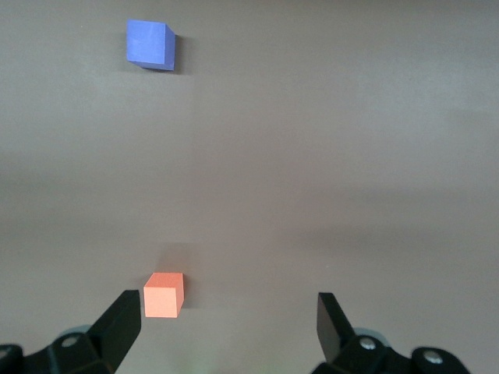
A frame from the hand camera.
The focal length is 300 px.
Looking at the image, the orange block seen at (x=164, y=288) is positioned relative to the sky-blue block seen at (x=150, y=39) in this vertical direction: down.
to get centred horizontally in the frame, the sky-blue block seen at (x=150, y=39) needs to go right.
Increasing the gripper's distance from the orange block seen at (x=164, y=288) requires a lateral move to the right.
